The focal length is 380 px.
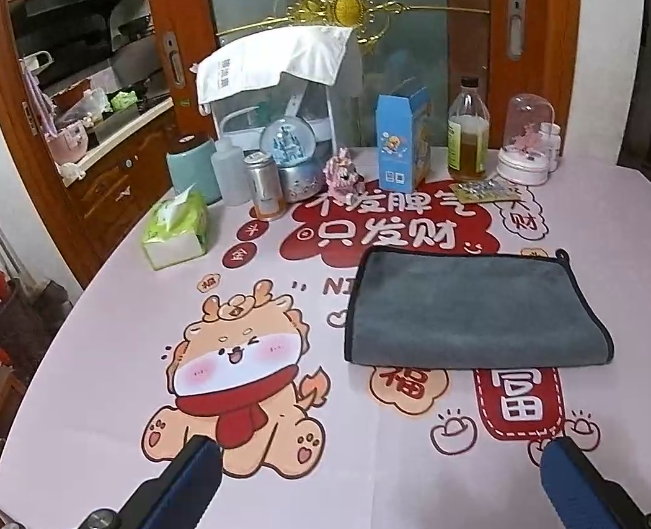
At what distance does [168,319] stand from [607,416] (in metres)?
0.557

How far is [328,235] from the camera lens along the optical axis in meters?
0.591

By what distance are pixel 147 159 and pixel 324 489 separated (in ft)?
6.191

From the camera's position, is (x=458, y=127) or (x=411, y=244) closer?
(x=411, y=244)

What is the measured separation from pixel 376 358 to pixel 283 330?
0.426 ft

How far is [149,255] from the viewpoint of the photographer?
0.584 meters

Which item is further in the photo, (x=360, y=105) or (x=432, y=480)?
(x=360, y=105)

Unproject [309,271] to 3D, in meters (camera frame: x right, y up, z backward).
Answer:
(-0.023, -0.010, -0.530)

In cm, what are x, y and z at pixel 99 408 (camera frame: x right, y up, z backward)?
(-29.7, -16.5, -40.1)

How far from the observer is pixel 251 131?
695mm

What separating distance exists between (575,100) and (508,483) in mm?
812

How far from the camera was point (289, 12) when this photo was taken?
731 millimetres

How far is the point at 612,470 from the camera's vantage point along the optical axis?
241mm

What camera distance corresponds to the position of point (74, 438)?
0.371m

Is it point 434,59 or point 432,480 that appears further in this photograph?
point 434,59

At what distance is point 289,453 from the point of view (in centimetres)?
32.6

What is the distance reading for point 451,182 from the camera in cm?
68.2
